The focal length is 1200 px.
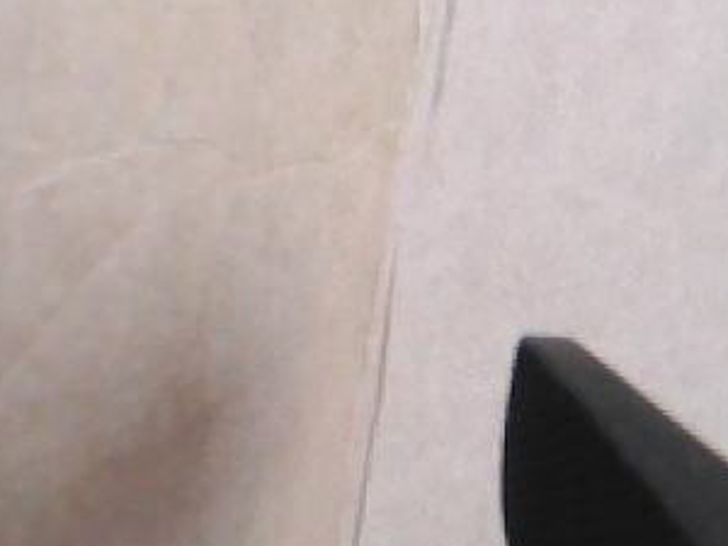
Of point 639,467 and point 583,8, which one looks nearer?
point 639,467

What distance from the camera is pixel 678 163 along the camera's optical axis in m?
0.22

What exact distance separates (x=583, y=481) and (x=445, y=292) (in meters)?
0.09

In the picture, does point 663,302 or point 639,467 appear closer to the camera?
point 639,467

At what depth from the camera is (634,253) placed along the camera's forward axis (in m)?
0.22

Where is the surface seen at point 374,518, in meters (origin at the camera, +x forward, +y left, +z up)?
(0.200, -0.001, -0.038)

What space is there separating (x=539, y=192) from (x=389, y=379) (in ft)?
0.13

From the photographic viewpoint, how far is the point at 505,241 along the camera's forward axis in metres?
0.20

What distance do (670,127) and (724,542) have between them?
137 mm

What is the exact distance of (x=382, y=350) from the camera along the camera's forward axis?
0.617 ft

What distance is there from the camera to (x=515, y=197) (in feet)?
0.64

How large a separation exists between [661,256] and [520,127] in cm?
4.8

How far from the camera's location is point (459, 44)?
178 millimetres

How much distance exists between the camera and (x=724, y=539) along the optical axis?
0.09 meters

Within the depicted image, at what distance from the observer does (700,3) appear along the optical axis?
0.21 meters

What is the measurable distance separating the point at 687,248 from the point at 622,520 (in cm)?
13.9

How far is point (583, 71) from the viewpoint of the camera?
0.644ft

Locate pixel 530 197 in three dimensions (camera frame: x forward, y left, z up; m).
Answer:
(0.198, -0.026, 0.012)

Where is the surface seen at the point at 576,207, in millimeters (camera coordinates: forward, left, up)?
(206, -35, 11)

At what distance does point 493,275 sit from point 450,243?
0.01 metres
